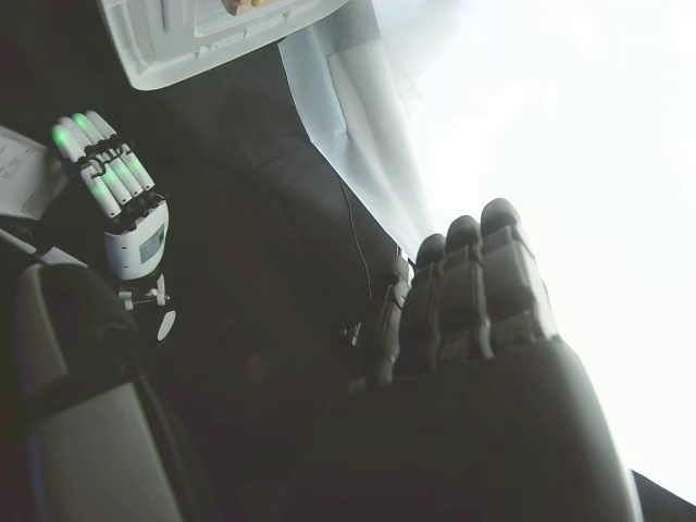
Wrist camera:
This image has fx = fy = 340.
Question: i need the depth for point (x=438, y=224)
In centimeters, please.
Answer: 54.1 centimeters

